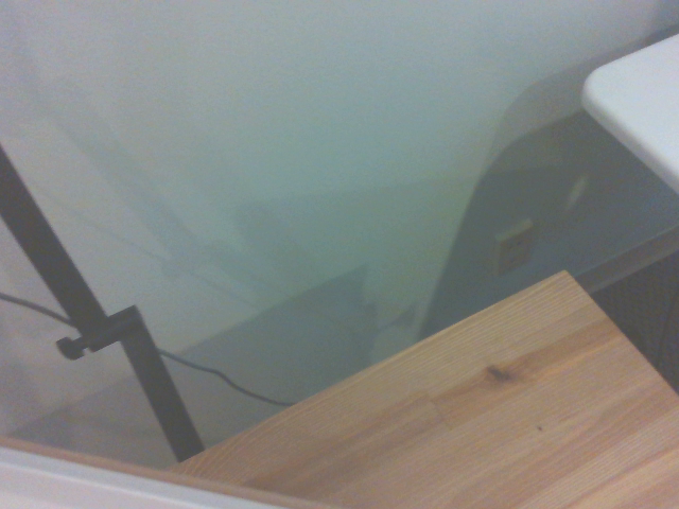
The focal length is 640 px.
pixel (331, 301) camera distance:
38 inches
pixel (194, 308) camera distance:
33 inches
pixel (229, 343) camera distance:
36 inches
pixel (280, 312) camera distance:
36 inches
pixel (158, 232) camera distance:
28 inches
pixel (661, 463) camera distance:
20 inches
